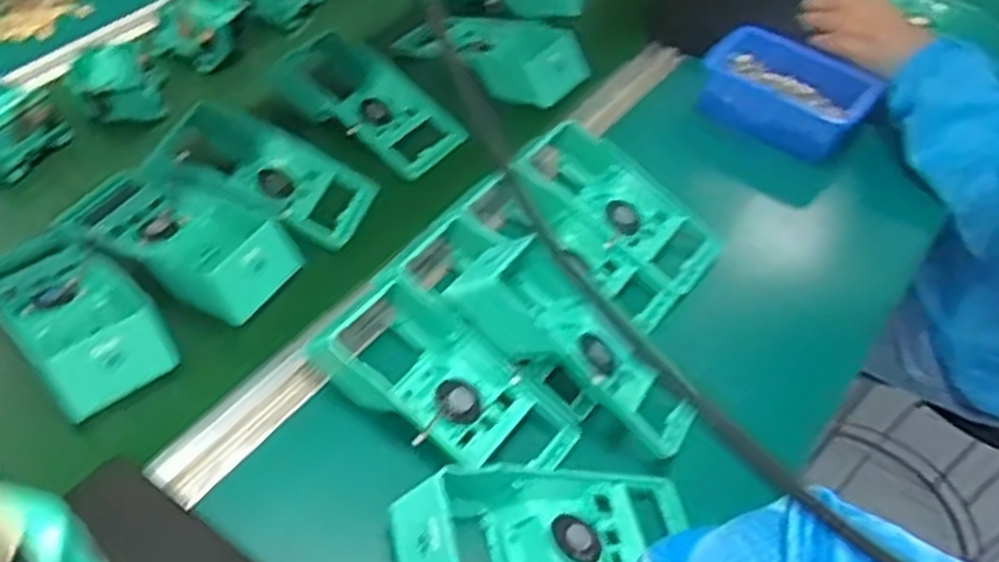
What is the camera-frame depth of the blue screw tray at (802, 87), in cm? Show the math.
Edges: (706, 55), (864, 123)
Actual size parallel to the image plane ≈ 17.0 cm
Apparent size = √((864 − 706)² + (123 − 55)²) = 172 px
Focal length ≈ 870 px
Depth = focal length × actual size ÷ apparent size = 870 × 17.0 ÷ 172 = 86.0 cm
